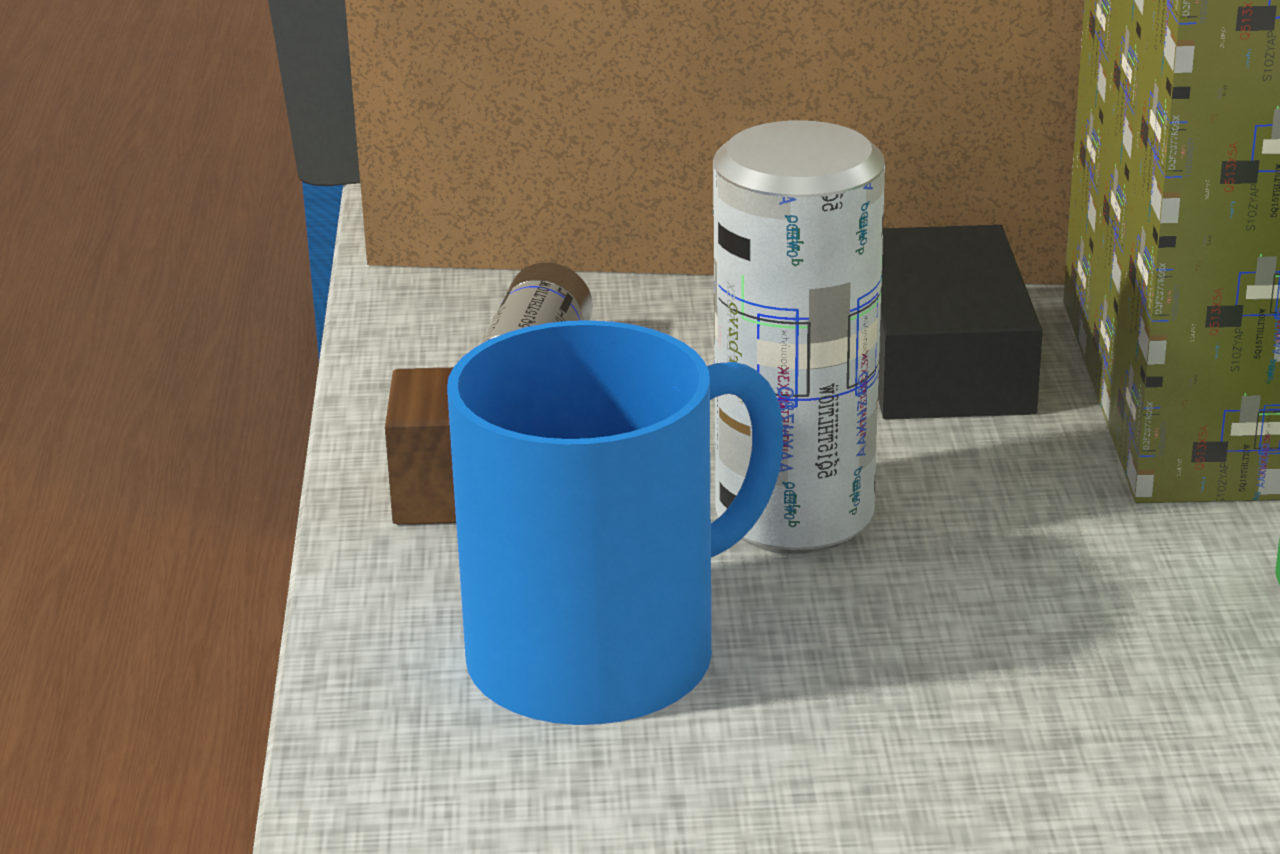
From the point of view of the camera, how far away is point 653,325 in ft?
3.119

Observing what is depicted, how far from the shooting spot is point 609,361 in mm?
746

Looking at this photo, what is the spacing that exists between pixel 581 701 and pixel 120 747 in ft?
5.473

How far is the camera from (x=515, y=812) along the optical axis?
0.688 metres

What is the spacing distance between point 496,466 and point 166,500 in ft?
6.787

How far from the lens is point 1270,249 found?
78.1 centimetres

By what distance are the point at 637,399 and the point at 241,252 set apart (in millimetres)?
2577

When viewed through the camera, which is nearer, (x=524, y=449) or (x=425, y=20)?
(x=524, y=449)

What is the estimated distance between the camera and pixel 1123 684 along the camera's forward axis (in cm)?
73.6

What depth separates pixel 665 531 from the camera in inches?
27.61

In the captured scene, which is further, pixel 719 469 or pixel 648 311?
pixel 648 311

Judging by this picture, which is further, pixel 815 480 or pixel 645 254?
pixel 645 254

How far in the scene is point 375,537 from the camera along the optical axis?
81.8 cm

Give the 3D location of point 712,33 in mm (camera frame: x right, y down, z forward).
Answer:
(28, -151, 937)

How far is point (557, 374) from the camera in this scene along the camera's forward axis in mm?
748

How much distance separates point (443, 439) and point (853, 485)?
0.444 ft

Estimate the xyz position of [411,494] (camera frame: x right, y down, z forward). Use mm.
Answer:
(-76, 23, 818)
